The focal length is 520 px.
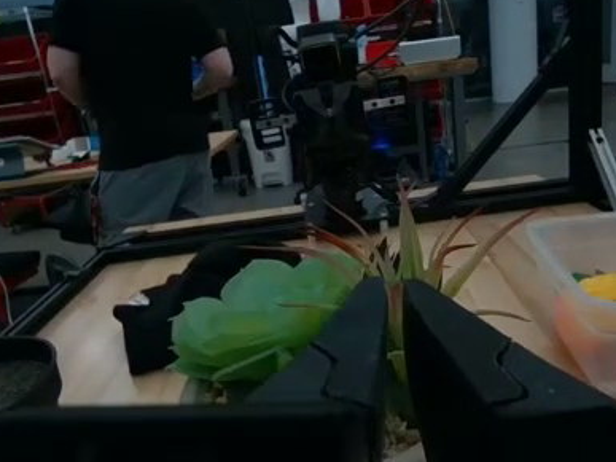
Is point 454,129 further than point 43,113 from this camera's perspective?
No

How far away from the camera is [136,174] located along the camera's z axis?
1.398 meters

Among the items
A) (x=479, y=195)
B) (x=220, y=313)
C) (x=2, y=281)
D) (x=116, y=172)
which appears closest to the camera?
(x=220, y=313)

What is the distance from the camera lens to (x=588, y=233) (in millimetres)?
461

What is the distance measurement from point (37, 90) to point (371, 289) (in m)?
5.151

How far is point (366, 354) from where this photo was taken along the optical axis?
0.234ft

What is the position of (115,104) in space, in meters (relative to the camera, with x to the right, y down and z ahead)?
(-0.500, -0.331, 1.375)

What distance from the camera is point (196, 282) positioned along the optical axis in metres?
0.512

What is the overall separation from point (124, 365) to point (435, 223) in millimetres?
473

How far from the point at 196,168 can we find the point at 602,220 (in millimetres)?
1202

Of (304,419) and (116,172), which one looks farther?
(116,172)

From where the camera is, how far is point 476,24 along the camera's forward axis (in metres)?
4.690

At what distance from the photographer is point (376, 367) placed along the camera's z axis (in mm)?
68

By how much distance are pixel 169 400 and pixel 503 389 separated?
42.3 centimetres

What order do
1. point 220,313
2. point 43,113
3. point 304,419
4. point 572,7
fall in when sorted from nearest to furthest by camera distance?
point 304,419 → point 220,313 → point 572,7 → point 43,113

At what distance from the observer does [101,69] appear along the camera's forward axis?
52.98 inches

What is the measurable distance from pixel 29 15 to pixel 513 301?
5415 millimetres

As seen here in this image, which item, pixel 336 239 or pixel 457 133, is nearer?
pixel 336 239

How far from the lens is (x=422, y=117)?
3.137 m

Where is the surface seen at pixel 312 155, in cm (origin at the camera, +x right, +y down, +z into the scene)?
(0.8, -10.8, 73.9)

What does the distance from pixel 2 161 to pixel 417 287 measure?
2666 millimetres

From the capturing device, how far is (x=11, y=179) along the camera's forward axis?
7.725 feet

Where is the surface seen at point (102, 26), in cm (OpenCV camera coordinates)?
(-51.3, -51.4, 131.9)
